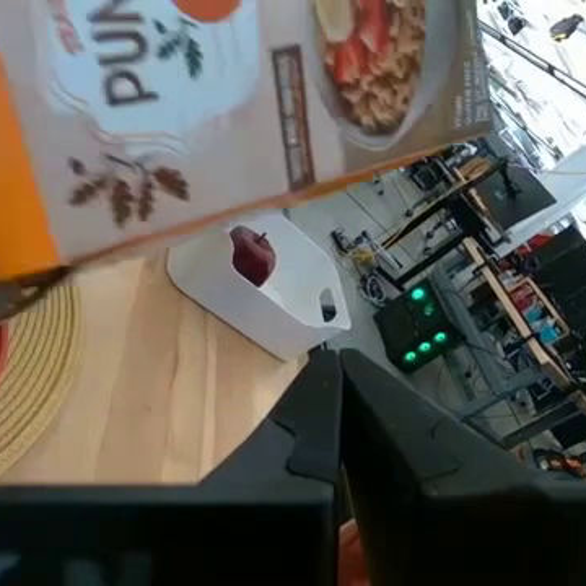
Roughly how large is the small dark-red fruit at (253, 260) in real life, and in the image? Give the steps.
Real size ≈ 5.5 cm
Endpoints: (252, 231), (255, 286)
Apparent size = √((255 - 252)² + (286 - 231)²) = 55 px
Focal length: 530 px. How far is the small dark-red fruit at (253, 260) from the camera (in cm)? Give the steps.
Distance = focal length × real size / apparent size = 530 × 5.5 / 55 = 53.0 cm
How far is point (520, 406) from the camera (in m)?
3.167
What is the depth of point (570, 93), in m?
4.299
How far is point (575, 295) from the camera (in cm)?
345.8
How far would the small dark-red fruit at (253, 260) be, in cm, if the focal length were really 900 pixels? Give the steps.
Distance = focal length × real size / apparent size = 900 × 5.5 / 55 = 90.0 cm
